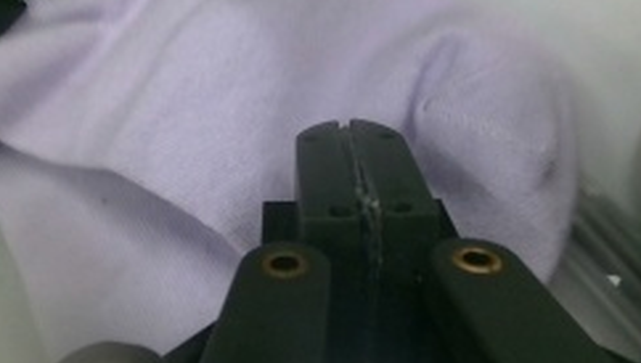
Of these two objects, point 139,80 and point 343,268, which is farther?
point 139,80

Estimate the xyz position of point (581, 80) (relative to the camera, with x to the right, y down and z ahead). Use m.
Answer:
(0.061, -0.024, 0.136)

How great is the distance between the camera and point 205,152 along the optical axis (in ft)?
0.35

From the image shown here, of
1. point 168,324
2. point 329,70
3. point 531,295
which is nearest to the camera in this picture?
point 531,295

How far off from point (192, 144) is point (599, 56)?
0.325 ft

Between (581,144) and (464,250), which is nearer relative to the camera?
(464,250)

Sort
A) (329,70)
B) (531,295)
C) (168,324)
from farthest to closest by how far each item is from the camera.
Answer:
(329,70)
(168,324)
(531,295)

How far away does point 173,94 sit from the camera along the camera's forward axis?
0.377ft

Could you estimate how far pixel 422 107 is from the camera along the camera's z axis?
0.10m

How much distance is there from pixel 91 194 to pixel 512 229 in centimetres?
7.7

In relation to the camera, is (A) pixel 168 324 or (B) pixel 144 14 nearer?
(A) pixel 168 324

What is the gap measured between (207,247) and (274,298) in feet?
0.13

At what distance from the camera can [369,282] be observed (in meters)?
0.08

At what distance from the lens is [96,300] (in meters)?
0.10

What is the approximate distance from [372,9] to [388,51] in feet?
0.04

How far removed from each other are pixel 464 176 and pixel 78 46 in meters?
0.09

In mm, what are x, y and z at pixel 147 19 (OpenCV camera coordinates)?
(-42, -39, 133)

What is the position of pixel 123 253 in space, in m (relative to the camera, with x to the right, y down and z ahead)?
(-0.035, 0.013, 0.102)

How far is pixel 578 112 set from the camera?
133mm

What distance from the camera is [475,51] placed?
0.11m

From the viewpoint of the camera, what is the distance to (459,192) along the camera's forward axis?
0.324ft

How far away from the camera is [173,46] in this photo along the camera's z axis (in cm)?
12.2
